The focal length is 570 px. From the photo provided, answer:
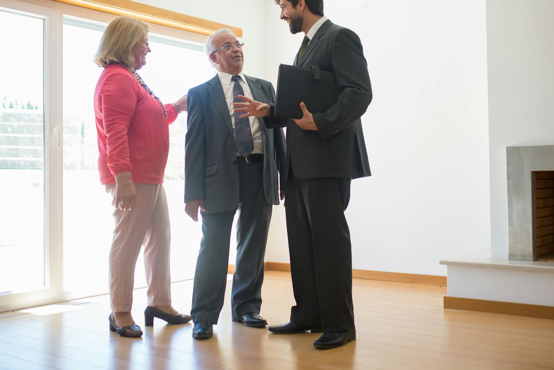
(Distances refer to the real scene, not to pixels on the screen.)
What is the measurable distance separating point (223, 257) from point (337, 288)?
0.66 metres

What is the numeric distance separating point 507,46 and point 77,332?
2932mm

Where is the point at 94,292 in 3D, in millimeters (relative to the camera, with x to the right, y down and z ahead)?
(-1256, 739, 4010)

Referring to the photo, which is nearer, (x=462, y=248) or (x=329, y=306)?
(x=329, y=306)

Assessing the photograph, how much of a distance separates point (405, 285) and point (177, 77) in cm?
244

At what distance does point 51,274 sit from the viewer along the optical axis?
375 centimetres

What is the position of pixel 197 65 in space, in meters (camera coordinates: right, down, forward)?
(-0.67, -1.02, 4.87)

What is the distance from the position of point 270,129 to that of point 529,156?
156 centimetres

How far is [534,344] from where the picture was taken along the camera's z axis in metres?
2.52

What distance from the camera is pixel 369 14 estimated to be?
469cm

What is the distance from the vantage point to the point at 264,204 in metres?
2.99

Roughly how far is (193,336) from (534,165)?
7.03 feet

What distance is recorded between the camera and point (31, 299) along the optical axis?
12.0ft

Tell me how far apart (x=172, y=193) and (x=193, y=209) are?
1929mm

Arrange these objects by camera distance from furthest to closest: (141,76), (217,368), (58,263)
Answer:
1. (141,76)
2. (58,263)
3. (217,368)

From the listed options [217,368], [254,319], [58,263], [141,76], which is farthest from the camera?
[141,76]

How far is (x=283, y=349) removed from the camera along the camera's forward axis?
2500mm

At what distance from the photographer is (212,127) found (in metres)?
2.87

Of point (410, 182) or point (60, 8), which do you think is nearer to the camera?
point (60, 8)

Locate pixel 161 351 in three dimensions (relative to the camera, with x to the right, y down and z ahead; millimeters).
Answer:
(-500, 722, 2520)

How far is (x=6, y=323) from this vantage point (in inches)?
126

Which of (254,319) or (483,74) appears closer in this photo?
(254,319)

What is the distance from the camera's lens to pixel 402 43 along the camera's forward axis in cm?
450
